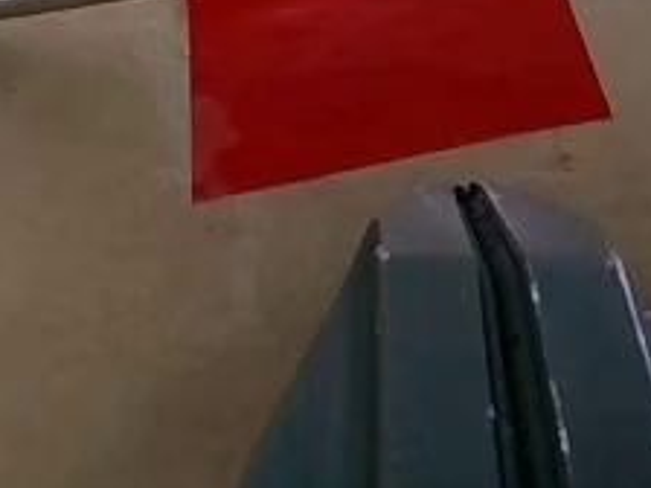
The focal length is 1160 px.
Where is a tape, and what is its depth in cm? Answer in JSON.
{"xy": [382, 47], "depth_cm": 12.9}
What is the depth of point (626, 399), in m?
0.07
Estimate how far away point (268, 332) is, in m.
0.10
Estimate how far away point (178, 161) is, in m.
0.12
